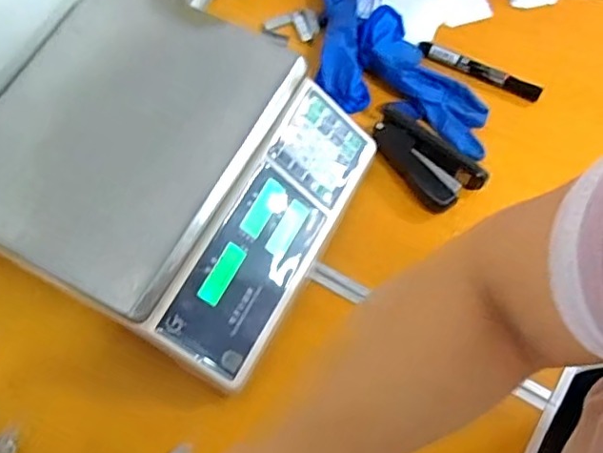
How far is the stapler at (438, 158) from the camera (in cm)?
56.7
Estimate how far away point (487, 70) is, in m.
0.624
